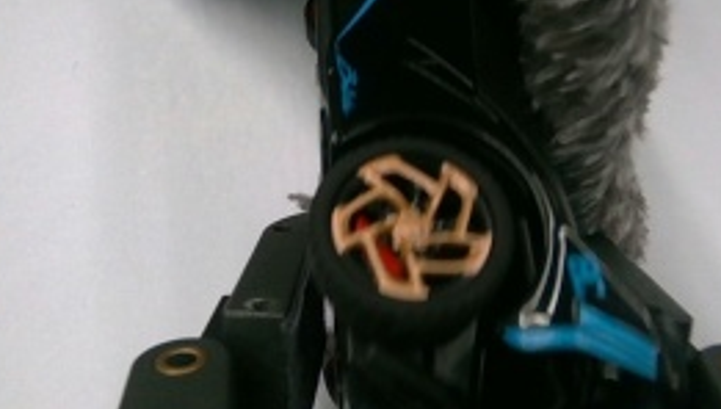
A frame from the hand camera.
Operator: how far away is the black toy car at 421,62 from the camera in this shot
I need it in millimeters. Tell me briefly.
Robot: 77 mm.
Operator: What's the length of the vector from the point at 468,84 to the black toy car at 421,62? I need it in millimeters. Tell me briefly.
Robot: Looks like 7 mm.
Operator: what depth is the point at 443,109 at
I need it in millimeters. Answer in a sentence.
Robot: Its depth is about 75 mm.
